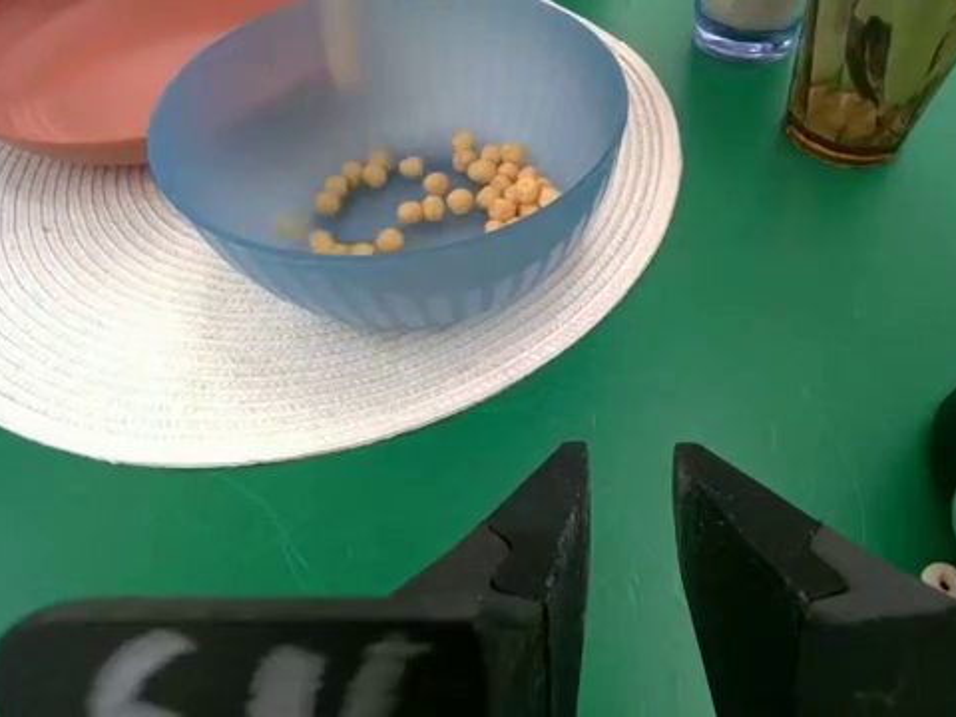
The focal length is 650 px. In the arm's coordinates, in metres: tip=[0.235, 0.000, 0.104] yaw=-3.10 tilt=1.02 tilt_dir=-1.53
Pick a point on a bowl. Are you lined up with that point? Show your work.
Bowl: at (494, 68)
Spot straight below the gripper: (602, 641)
Error right in the image: about -0.044 m
Error up in the image: about 0.236 m
Image right, in the arm's axes = (cos(yaw), sin(yaw)) = (cos(-3.10), sin(-3.10)) = (-0.999, -0.042)
Image up, in the arm's axes = (-sin(yaw), cos(yaw)) = (0.042, -0.999)
Move = error right * image right + error up * image up = -0.044 * (-0.999, -0.042) + 0.236 * (0.042, -0.999) = (0.054, -0.234) m
New position = tip + move = (0.235, 0.000) + (0.054, -0.234) = (0.289, -0.234) m
Distance to move = sqrt(0.054^2 + (-0.234)^2) = 0.240 m
Lined up (within 0.02 m)? 0.240 >= 0.02, so no
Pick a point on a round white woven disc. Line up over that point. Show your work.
Round white woven disc: at (118, 349)
Spot straight below the gripper: (602, 641)
Error right in the image: about -0.190 m
Error up in the image: about 0.107 m
Image right, in the arm's axes = (cos(yaw), sin(yaw)) = (cos(-3.10), sin(-3.10)) = (-0.999, -0.042)
Image up, in the arm's axes = (-sin(yaw), cos(yaw)) = (0.042, -0.999)
Move = error right * image right + error up * image up = -0.190 * (-0.999, -0.042) + 0.107 * (0.042, -0.999) = (0.194, -0.099) m
New position = tip + move = (0.235, 0.000) + (0.194, -0.099) = (0.429, -0.099) m
Distance to move = sqrt(0.194^2 + (-0.099)^2) = 0.218 m
Already lined up (within 0.02 m)? 0.218 >= 0.02, so no
